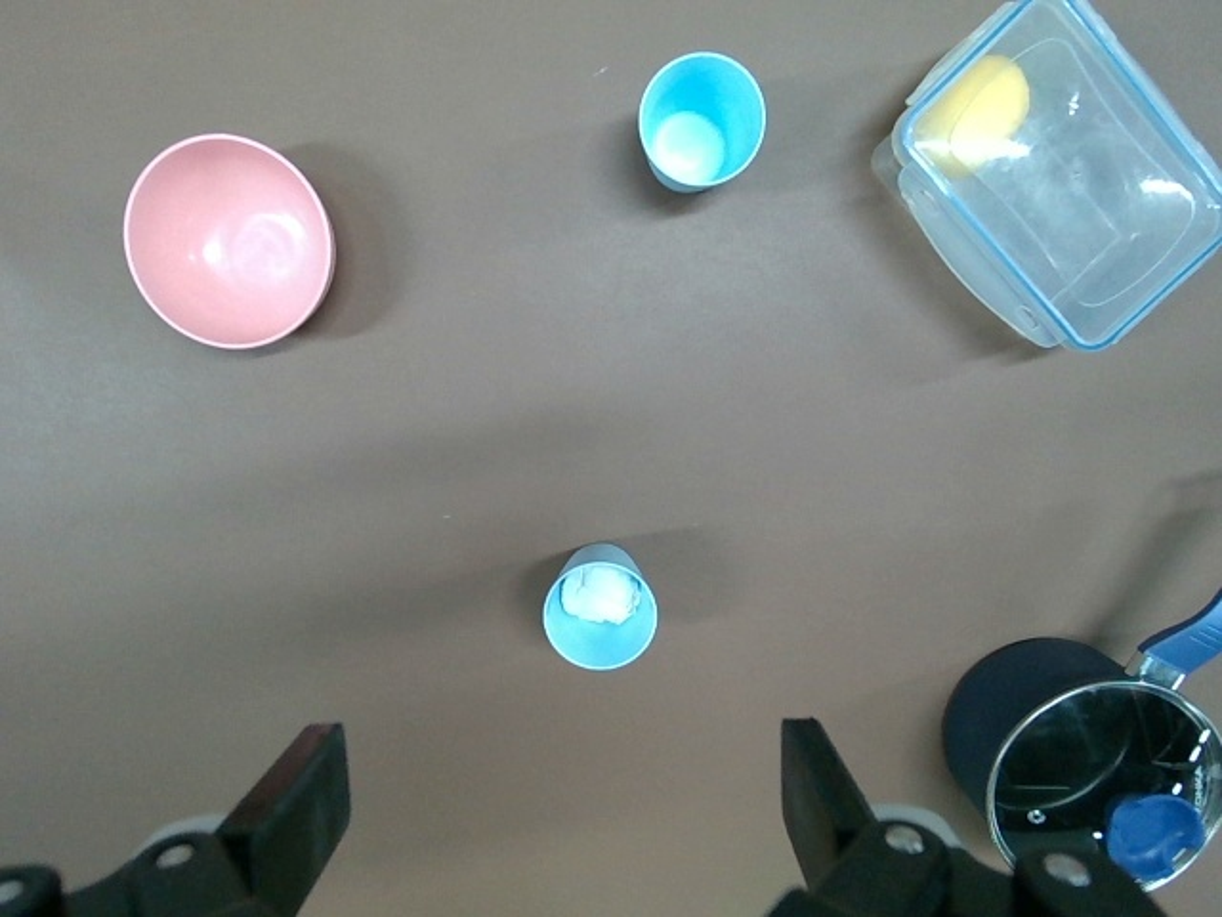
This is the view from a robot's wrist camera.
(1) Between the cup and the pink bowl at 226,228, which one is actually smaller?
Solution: the cup
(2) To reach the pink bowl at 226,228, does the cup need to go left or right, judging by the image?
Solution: left
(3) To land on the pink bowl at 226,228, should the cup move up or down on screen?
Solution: up
